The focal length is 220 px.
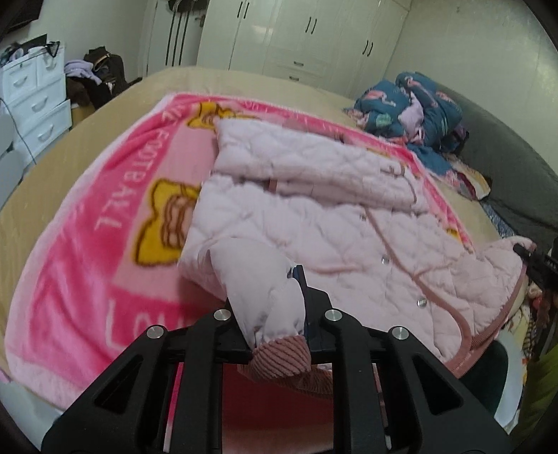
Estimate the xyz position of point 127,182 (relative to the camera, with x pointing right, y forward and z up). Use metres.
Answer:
(-0.259, 0.304, 0.074)

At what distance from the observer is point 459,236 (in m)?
0.500

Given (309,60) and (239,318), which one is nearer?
(239,318)

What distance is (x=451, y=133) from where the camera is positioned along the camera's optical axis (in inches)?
44.88

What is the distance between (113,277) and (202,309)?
11.5cm

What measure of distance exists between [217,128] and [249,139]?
100mm

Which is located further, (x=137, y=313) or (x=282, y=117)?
(x=282, y=117)

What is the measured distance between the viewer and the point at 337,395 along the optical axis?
4.6cm

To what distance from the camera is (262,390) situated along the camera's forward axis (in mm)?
173

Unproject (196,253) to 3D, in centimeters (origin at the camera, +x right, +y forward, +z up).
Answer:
(-8.9, 22.4, -2.9)

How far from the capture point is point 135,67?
1988 millimetres

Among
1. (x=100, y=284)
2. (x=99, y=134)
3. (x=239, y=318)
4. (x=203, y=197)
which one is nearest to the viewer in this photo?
(x=239, y=318)

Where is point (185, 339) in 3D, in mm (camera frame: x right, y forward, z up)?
(-35, 68, -42)

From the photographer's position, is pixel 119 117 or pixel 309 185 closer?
pixel 309 185

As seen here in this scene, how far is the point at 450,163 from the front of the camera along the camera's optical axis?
1104 mm

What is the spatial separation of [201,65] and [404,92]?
7.123 ft

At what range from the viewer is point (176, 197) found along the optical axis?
1.039 feet

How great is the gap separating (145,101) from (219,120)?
445 millimetres

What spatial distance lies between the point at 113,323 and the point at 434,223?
0.637m

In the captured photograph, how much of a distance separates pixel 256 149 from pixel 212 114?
0.322 metres

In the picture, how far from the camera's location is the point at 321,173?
360 mm

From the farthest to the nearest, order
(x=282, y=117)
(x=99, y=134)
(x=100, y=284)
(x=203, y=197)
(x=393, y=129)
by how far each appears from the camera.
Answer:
(x=393, y=129) > (x=282, y=117) > (x=99, y=134) > (x=203, y=197) > (x=100, y=284)

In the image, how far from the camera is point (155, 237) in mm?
262
